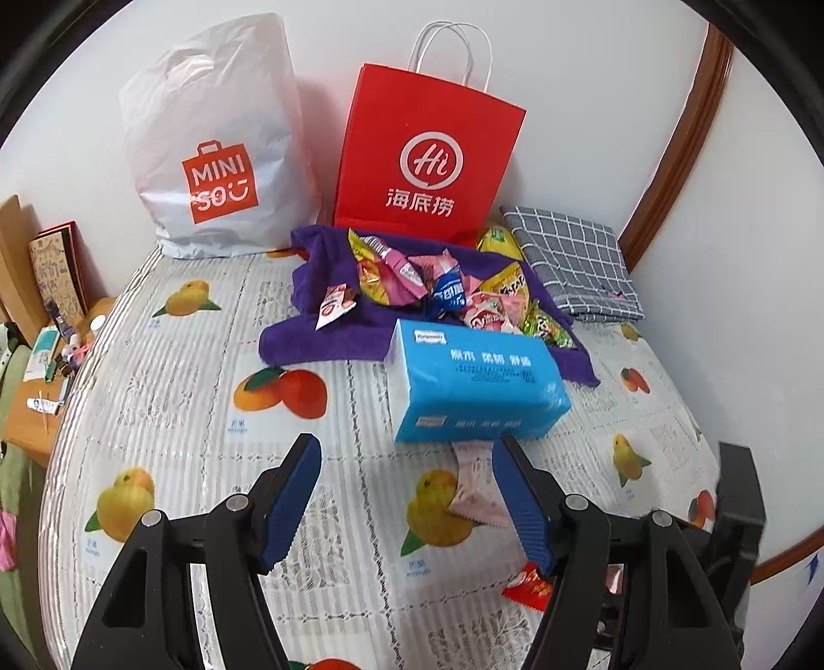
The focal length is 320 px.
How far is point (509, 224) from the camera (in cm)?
49.6
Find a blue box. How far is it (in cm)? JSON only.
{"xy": [459, 382], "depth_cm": 23.2}
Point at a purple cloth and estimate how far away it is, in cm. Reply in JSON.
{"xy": [361, 336], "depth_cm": 28.0}
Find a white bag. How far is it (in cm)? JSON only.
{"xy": [212, 124], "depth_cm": 22.1}
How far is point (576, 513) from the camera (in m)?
0.067
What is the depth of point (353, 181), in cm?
36.3
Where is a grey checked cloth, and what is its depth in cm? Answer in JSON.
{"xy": [576, 259], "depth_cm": 52.7}
